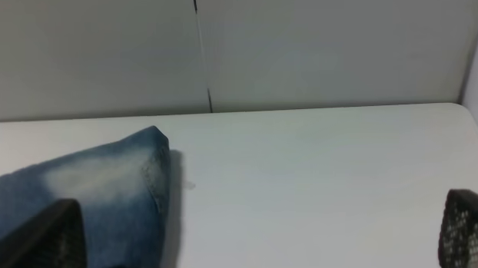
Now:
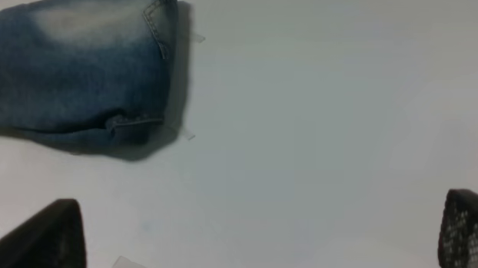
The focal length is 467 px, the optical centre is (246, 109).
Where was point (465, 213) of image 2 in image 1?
on the gripper
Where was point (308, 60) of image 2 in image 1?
[287, 203]
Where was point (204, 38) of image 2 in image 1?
[194, 185]
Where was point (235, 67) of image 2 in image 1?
[223, 213]
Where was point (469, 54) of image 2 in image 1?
[426, 192]
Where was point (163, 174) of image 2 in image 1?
out of view
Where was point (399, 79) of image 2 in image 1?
[368, 219]
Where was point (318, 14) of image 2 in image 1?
[294, 157]
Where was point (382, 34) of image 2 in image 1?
[350, 176]
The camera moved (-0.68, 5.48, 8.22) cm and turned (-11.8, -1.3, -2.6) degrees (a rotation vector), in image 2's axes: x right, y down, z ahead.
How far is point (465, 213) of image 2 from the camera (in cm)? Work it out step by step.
Same point in image 1: it moves with the camera, so can't triangulate
Depth ≈ 10.2 cm
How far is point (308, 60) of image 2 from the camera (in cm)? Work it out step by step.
Same point in image 1: (287, 203)
Lens distortion: small
Corrected for the turn = (287, 203) rotated by (11.8, 1.3, 2.6) degrees = (295, 108)
Shift in y = 108 - 60 = 48 px
Pixels from centre = 108 - 109 = -1 px
Depth = (focal length · move down - pixels from centre · move ahead) / shift = (467 · 5.48 - (-1) · 8.22) / 48 = (2559.16 - (-8.22)) / 48 = 2567.38 / 48 = 53.5 cm
